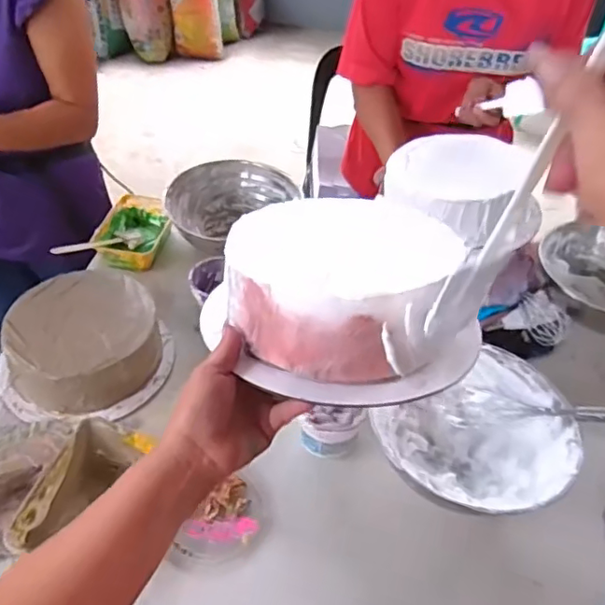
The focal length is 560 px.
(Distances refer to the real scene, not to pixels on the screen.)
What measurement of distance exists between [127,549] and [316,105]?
1.559m

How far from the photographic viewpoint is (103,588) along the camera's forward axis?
361 mm

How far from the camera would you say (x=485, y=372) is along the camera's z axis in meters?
0.768

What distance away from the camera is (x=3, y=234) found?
0.942 m

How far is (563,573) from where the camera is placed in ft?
2.034

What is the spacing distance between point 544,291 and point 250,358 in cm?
60.4

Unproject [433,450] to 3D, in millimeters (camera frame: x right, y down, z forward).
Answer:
(167, 189, 734)

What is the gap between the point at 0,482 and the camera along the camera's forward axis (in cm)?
63.2

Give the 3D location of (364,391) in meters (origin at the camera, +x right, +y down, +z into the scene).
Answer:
(0.048, 0.068, 0.438)

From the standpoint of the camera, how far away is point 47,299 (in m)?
0.775

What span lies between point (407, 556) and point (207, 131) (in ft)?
7.471

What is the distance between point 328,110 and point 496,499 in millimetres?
1340

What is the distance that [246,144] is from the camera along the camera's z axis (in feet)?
8.076

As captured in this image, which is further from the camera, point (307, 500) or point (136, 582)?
point (307, 500)

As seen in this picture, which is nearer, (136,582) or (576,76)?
(576,76)

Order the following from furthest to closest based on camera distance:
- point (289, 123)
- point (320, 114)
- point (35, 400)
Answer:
point (289, 123)
point (320, 114)
point (35, 400)

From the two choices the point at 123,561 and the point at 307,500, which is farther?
the point at 307,500

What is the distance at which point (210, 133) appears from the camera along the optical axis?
2566mm

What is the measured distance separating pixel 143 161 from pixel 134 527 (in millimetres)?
2198

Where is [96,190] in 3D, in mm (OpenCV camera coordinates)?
(-360, -195, 963)

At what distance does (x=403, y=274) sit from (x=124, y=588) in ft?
0.945

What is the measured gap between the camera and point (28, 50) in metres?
0.773

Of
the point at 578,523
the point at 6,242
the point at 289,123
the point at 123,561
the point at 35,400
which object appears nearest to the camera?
the point at 123,561
